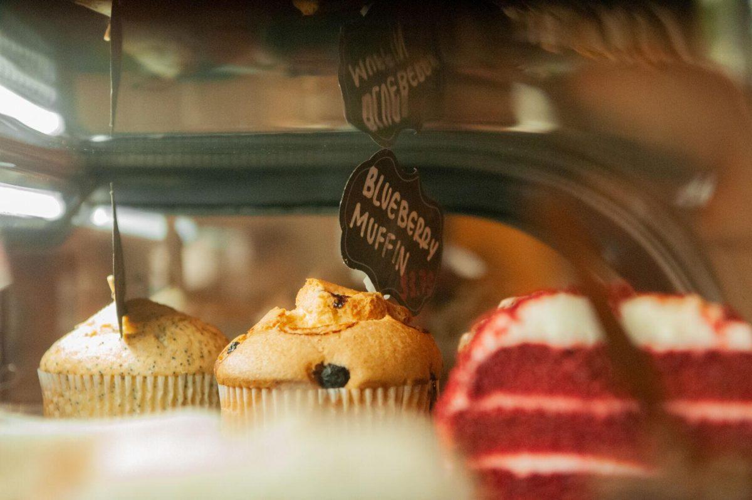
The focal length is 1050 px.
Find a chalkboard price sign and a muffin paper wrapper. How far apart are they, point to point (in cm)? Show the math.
Chalkboard price sign: at (391, 230), depth ≈ 40.9 cm
Muffin paper wrapper: at (324, 402), depth ≈ 37.9 cm
Offset in the image plane ≈ 6.7 cm
Depth offset = 40.9 − 37.9 = 3.0 cm
Total distance = √(offset in the image plane² + depth offset²) = √(6.7² + 3.0²) = 7.3 cm
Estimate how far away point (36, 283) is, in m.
0.42
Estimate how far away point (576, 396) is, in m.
0.32
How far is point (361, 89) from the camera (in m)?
0.38
